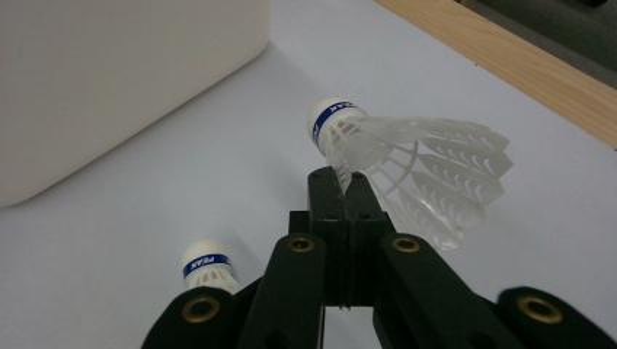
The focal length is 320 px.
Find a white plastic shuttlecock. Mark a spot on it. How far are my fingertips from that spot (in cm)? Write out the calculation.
Where the fingertips would meet: at (333, 192), depth ~ 11.2 cm
White plastic shuttlecock: at (434, 163), depth ~ 12.6 cm
Ahead = object depth - fingertip depth = 12.6 - 11.2 = 1.4 cm
Right of the fingertips ~ 4.2 cm
Down from the fingertips ~ -1.1 cm
Distance = sqrt(ahead**2 + right**2 + down**2) = sqrt(1.4**2 + 4.2**2 + (-1.1)**2) = 4.6 cm
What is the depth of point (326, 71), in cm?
26.6
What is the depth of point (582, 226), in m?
0.207
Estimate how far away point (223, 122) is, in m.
0.239
